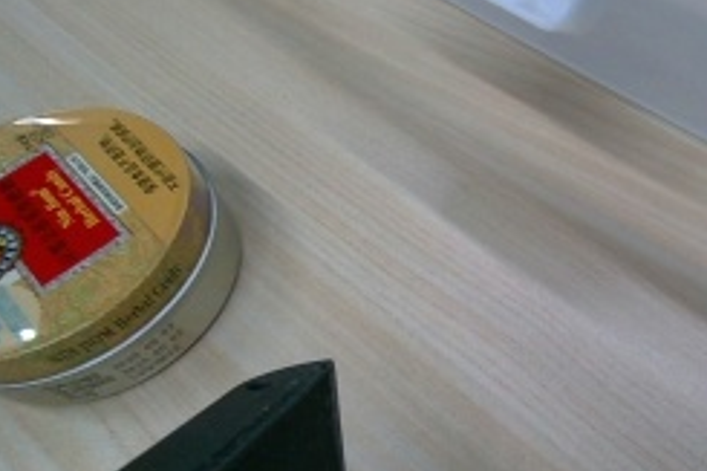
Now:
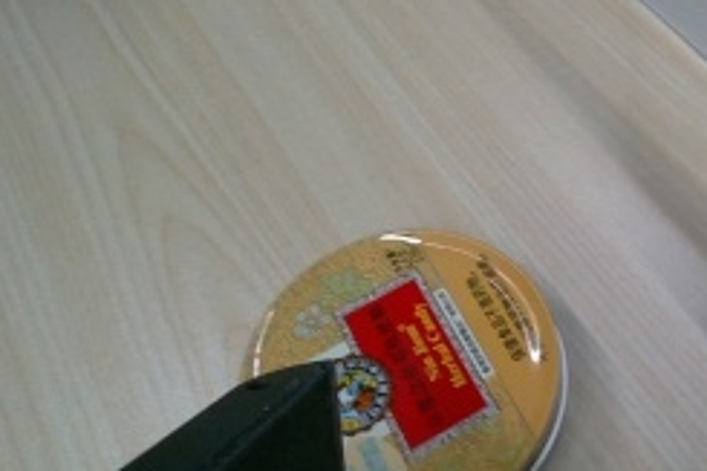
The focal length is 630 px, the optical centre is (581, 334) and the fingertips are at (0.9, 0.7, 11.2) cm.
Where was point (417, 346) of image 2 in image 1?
[50, 203]
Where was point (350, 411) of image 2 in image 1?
out of view
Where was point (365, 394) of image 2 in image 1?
out of view
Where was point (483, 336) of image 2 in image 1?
[116, 182]
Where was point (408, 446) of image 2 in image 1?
[39, 284]
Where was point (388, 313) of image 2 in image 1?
[18, 184]
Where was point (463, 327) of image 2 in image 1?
[96, 179]
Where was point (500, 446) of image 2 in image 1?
[133, 262]
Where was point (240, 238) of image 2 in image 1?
out of view
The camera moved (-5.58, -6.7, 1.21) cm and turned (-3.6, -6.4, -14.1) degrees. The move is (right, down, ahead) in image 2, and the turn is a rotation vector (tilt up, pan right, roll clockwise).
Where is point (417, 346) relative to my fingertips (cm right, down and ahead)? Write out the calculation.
Match in image 1: (50, 203)
Lens distortion: small
Without the rotation = (50, 203) rotated by (3.6, 6.4, 14.1) degrees = (199, 63)
Parallax in y = 63 - 346 = -283 px
Pixels from centre = 63 - 334 = -271 px
Depth = (focal length * move down - pixels from centre * move ahead) / parallax = (630 * (-6.7) - (-271) * 1.21) / (-283) = (-4221 - (-327.91)) / (-283) = -3893.09 / (-283) = 13.8 cm
Right of the camera = (x - centre x) * depth / focal length = (417 - 581) * 13.8 / 630 = -3.6 cm
Down from the camera = (y - centre y) * depth / focal length = (346 - 334) * 13.8 / 630 = 0.3 cm
From the fingertips = (right, down, depth) - fingertips = (-3.6, 0.3, 13.8) - (0.9, 0.7, 11.2) = (-4.5, -0.4, 2.6) cm
Would closing now pinch that exact spot? no
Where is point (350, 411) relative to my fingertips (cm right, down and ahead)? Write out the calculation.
Match in image 1: out of view, so can't triangulate
Estimated depth: about 13.1 cm
Right of the camera = (x - centre x) * depth / focal length = (350 - 581) * 13.1 / 630 = -4.8 cm
Down from the camera = (y - centre y) * depth / focal length = (411 - 334) * 13.1 / 630 = 1.6 cm
From the fingertips = (right, down, depth) - fingertips = (-4.8, 1.6, 13.1) - (0.9, 0.7, 11.2) = (-5.7, 0.9, 1.9) cm
Would closing now pinch that exact spot? no
